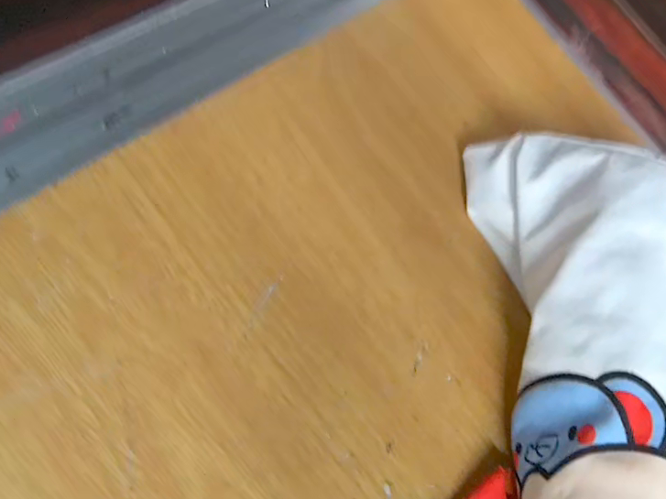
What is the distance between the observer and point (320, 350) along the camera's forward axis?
310 mm

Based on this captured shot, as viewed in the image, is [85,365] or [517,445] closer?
[85,365]

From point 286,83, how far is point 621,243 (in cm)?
20.0

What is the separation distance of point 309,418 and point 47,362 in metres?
0.115

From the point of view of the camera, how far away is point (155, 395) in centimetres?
28.0

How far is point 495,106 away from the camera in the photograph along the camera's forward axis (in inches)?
16.01

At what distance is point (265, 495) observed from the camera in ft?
0.921

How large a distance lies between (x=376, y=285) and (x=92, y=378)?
14.2cm

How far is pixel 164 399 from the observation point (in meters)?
0.281

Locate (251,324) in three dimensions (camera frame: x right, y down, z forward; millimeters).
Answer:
(-37, 33, 304)

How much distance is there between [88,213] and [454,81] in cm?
23.9

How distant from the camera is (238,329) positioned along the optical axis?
0.301 metres

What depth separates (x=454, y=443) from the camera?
31.8cm

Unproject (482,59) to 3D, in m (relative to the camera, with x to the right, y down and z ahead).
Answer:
(0.107, -0.126, 0.419)

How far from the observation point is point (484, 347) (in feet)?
1.122

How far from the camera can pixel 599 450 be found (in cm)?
26.2

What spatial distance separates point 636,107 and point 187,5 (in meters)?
0.340

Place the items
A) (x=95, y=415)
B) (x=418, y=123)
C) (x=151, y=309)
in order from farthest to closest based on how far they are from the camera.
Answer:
(x=418, y=123) → (x=151, y=309) → (x=95, y=415)

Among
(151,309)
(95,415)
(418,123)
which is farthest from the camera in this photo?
(418,123)

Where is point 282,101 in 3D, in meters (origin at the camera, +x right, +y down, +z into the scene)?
(-0.027, -0.080, 0.352)

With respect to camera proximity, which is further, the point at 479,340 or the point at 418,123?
the point at 418,123

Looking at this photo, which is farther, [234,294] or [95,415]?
[234,294]

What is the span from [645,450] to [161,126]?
267mm
